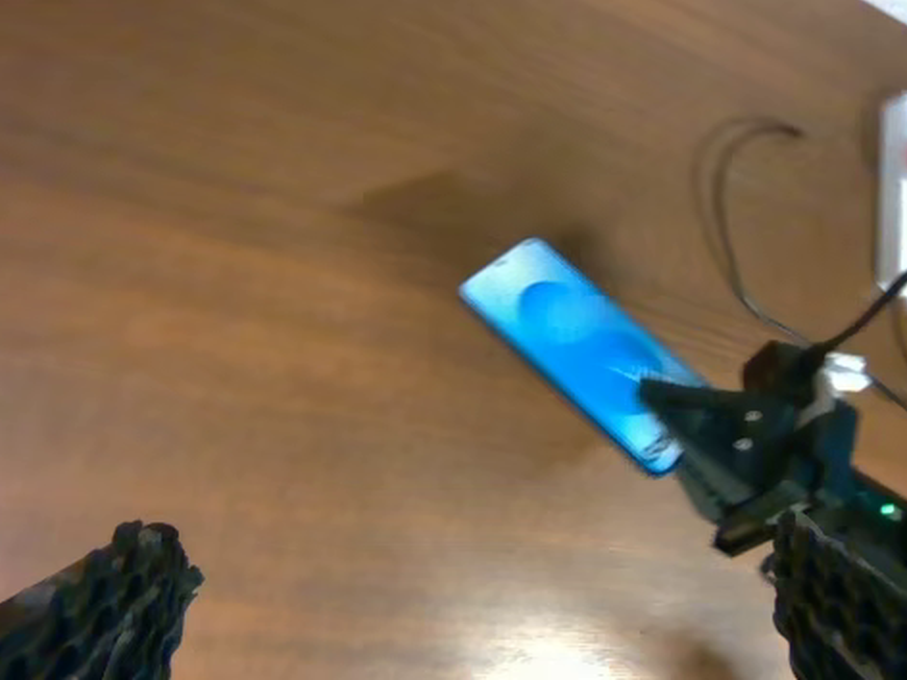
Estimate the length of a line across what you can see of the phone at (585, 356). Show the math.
Physical span ≈ 6.4 cm
Edge pixels: (557, 387), (625, 315)
Span in pixels = √((625 - 557)² + (387 - 315)²) = 99 px
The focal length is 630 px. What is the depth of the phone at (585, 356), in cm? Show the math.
Depth = focal length × physical span / span in pixels = 630 × 6.4 / 99 = 40.7 cm
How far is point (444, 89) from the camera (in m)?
0.47
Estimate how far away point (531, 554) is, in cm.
45.9
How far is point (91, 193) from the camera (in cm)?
37.8
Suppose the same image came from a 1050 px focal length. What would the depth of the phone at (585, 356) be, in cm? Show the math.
Depth = focal length × physical span / span in pixels = 1050 × 6.4 / 99 = 67.9 cm
